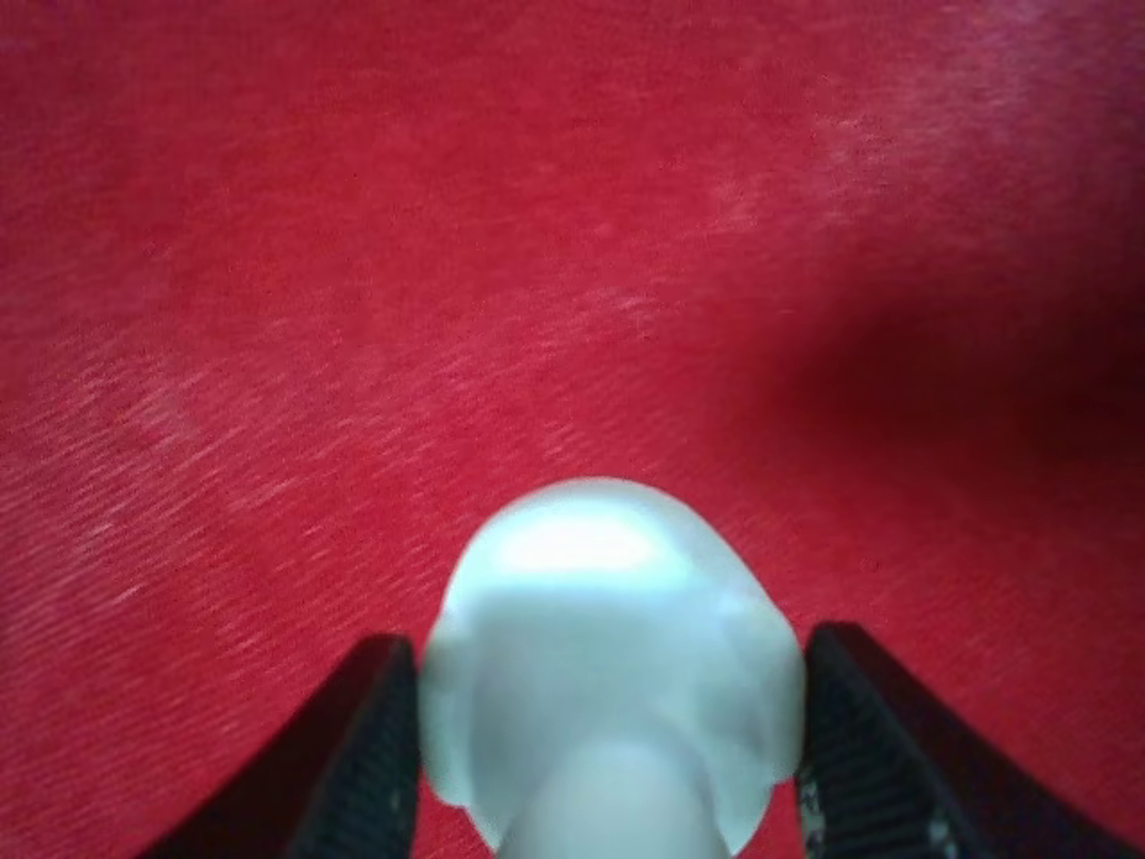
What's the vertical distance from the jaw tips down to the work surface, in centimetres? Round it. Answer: To bring its tips level with the work surface, the hand must descend 11 centimeters.
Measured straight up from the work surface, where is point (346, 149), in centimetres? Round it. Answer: Measured up from the work surface, point (346, 149) is at 0 centimeters.
